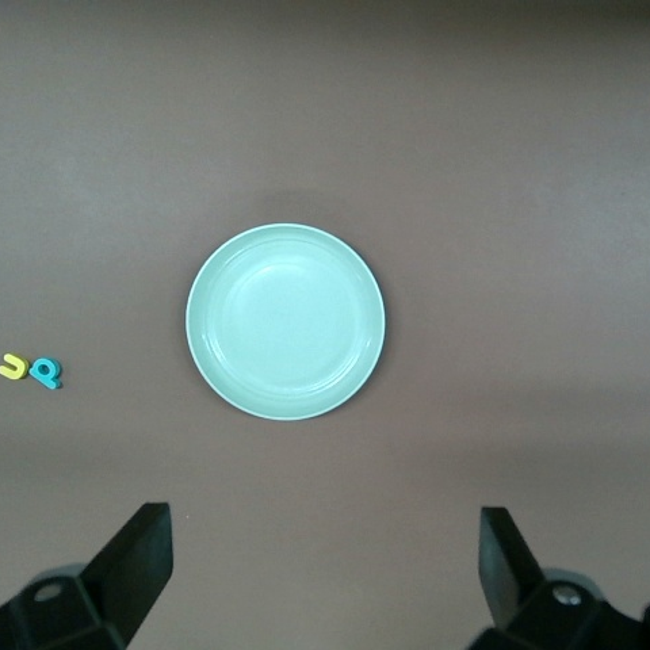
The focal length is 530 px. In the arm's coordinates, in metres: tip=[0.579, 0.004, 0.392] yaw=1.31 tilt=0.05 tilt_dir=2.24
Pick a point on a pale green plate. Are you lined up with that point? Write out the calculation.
Pale green plate: pixel (285, 305)
Where the gripper would land: (340, 355)
Gap right in the image: about -0.057 m
Gap up in the image: about 0.053 m
Image right, in the arm's axes = (cos(yaw), sin(yaw)) = (cos(1.31), sin(1.31)) = (0.258, 0.966)
Image up, in the arm's axes = (-sin(yaw), cos(yaw)) = (-0.966, 0.258)
Move = gap right * image right + gap up * image up = -0.057 * (0.258, 0.966) + 0.053 * (-0.966, 0.258) = (-0.066, -0.041) m
Goal = tip + move = (0.579, 0.004) + (-0.066, -0.041) = (0.513, -0.037) m
Distance to move = sqrt((-0.066)^2 + (-0.041)^2) = 0.078 m
Lined up (within 0.02 m)? 0.078 >= 0.02, so no
